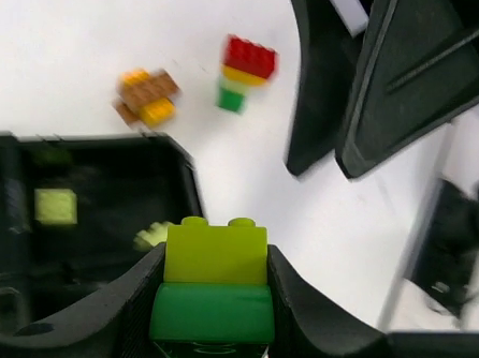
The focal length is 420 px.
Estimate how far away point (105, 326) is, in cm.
7.7
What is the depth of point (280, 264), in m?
0.122
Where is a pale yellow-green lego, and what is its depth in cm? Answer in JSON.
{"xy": [204, 253], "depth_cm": 12.8}
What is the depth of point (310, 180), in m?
0.557
